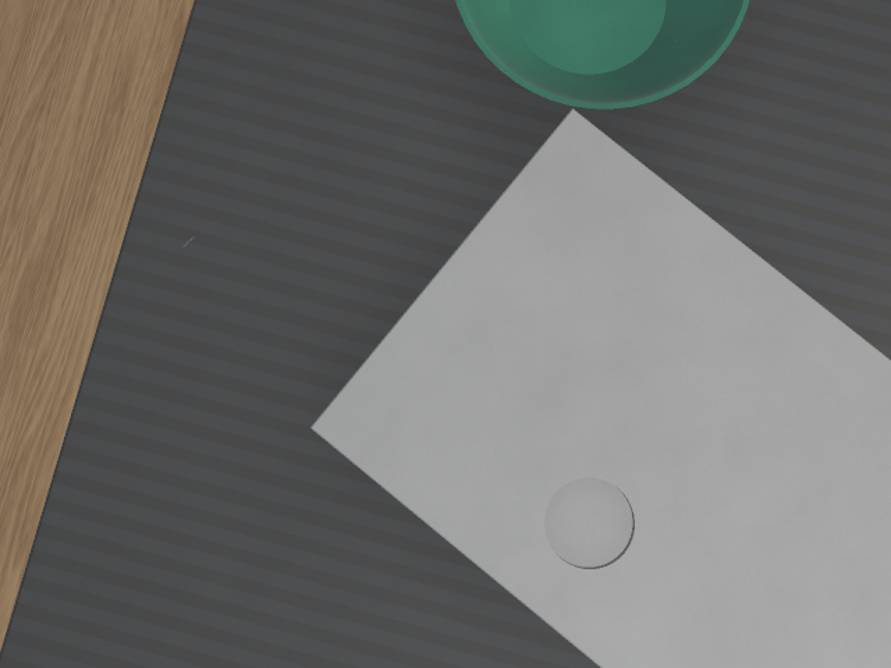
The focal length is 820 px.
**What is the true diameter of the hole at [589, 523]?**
1.2 in.

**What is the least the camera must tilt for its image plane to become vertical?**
86 degrees.

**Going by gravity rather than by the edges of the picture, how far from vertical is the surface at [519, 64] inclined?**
39 degrees.

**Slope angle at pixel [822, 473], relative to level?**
0 degrees.

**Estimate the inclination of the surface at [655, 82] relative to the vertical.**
36 degrees.

